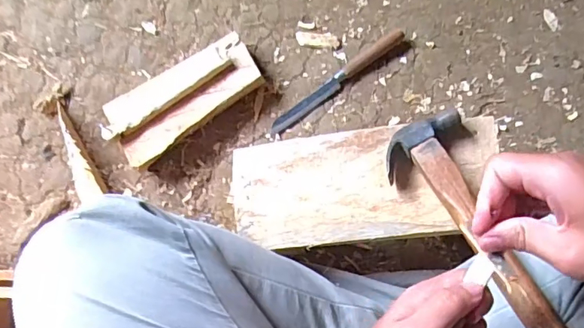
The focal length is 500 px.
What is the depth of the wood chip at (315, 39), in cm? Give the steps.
Edges: (295, 38), (340, 41)
Real size ≈ 6.0 cm
Apparent size = sqrt((340 - 295)^2 + (41 - 38)^2) = 45 px
Depth = focal length * real size / apparent size = 500 * 6.0 / 45 = 66.7 cm
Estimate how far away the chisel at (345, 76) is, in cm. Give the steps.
Edges: (270, 134), (402, 30)
Real size ≈ 22.2 cm
Apparent size = sqrt((402 - 270)^2 + (134 - 30)^2) = 168 px
Depth = focal length * real size / apparent size = 500 * 22.2 / 168 = 66.1 cm
